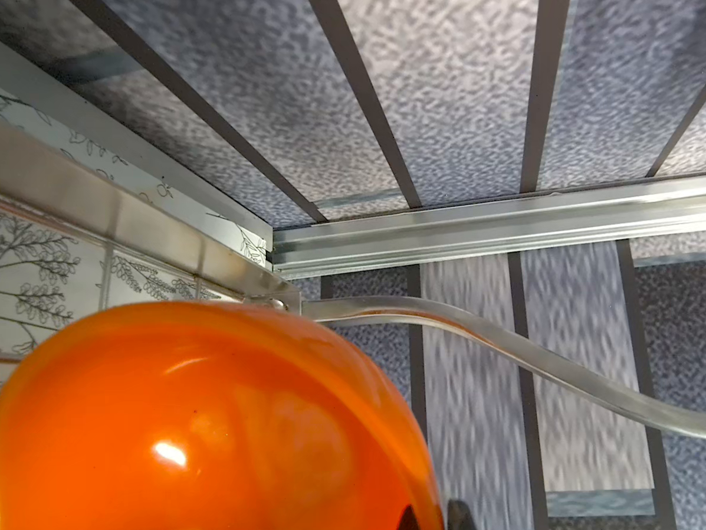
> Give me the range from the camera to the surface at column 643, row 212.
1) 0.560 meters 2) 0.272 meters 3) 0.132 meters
2) 0.272 meters
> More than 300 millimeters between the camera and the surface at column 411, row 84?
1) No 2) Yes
1) No
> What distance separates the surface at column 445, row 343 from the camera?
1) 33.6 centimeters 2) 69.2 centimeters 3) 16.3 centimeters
1) 33.6 centimeters
